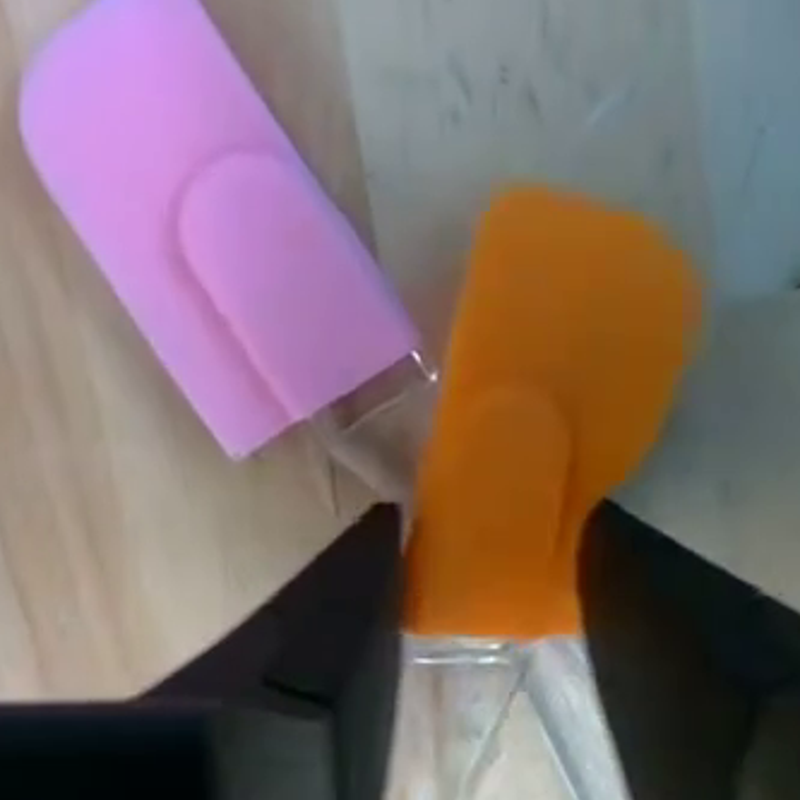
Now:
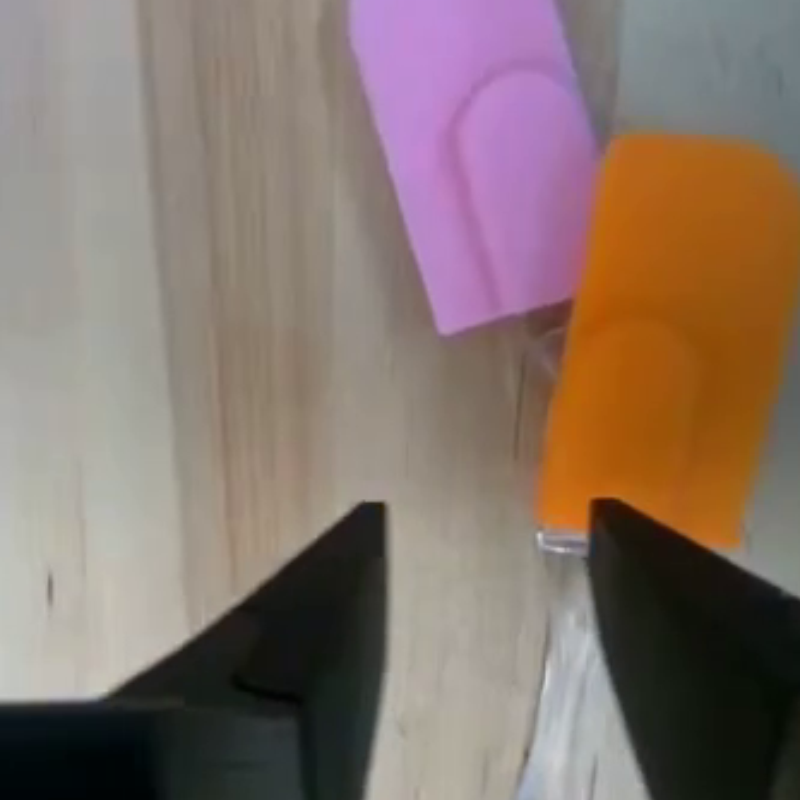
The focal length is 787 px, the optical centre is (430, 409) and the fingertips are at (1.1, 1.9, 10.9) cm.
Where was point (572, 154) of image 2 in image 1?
[315, 233]
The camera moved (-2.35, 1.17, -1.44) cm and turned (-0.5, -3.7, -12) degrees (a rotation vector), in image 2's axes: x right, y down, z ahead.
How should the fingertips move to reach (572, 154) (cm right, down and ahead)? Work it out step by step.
Same point in image 1: (315, 233)
Lens distortion: small
With the camera's turn undone = (315, 233) rotated by (0.5, 3.7, 12) degrees = (405, 212)
Shift in x = 405 - 572 = -167 px
Pixels from centre = 405 - 430 = -25 px
Depth = (focal length * move right - pixels from centre * move ahead) / shift = (787 * (-2.35) - (-25) * (-1.44)) / (-167) = (-1849.45 - 36) / (-167) = -1885.45 / (-167) = 11.3 cm
Right of the camera = (x - centre x) * depth / focal length = (572 - 430) * 11.3 / 787 = 2.0 cm
Down from the camera = (y - centre y) * depth / focal length = (154 - 409) * 11.3 / 787 = -3.7 cm
From the fingertips = (right, down, depth) - fingertips = (2.0, -3.7, 11.3) - (1.1, 1.9, 10.9) = (0.9, -5.6, 0.4) cm
Between the fingers? no
